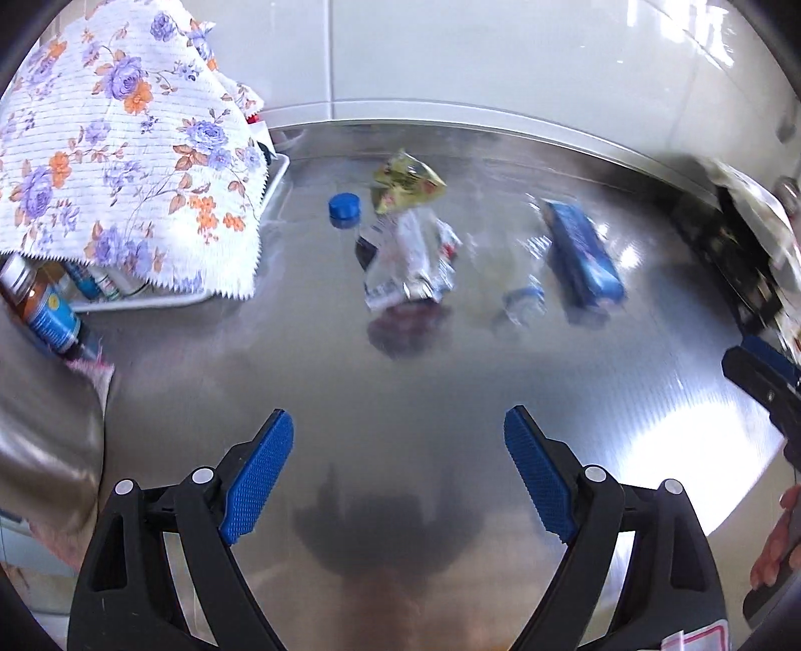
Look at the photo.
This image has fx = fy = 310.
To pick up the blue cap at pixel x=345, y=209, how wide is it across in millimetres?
31 millimetres
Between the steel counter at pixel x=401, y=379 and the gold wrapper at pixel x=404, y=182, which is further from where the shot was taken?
the gold wrapper
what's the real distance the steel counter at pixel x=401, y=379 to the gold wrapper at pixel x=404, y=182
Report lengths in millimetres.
190 millimetres
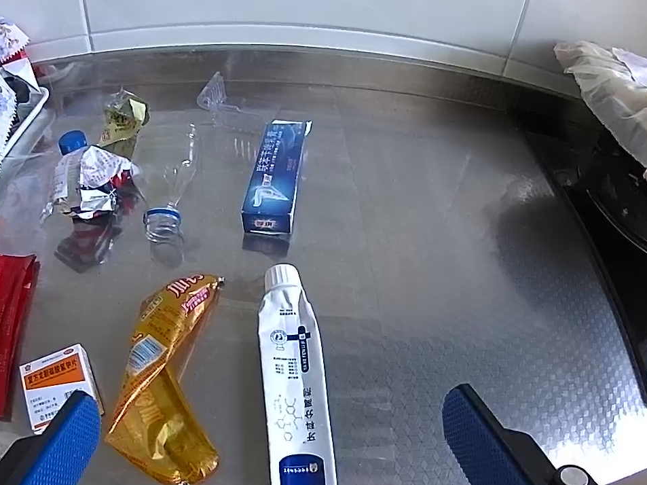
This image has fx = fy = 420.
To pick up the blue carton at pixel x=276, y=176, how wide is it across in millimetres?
40 millimetres
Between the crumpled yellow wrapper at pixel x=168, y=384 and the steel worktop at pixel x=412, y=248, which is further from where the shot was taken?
the steel worktop
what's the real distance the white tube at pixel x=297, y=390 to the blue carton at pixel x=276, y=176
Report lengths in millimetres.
183 millimetres
